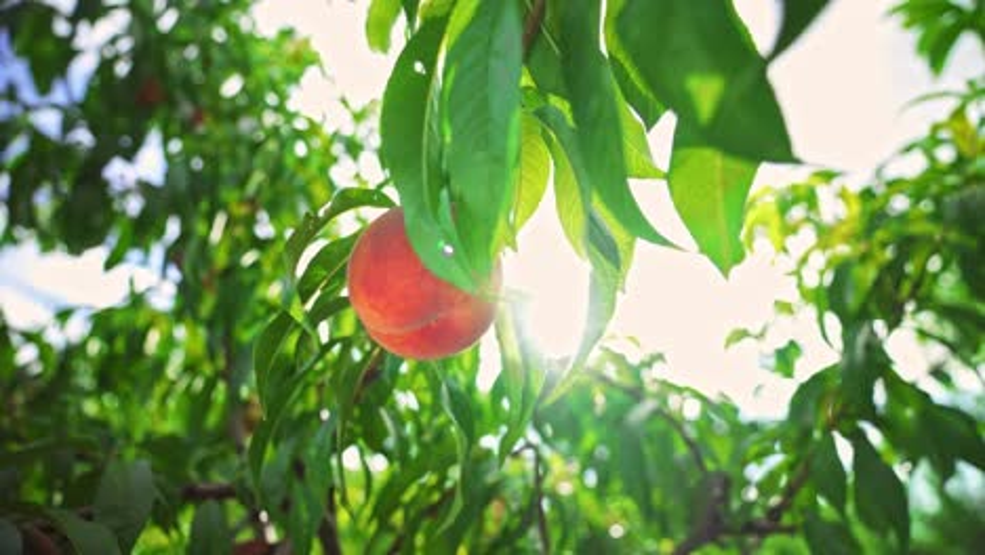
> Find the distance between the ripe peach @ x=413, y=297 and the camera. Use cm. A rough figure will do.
63 cm.
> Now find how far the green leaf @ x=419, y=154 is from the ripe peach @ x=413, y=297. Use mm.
Roughly 163 mm in a straight line.
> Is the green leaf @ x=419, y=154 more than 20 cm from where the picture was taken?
yep
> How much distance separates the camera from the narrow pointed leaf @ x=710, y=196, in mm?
Estimated at 407 mm.
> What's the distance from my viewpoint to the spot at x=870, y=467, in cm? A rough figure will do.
Depth: 77 cm.
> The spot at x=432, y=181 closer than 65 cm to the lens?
yep
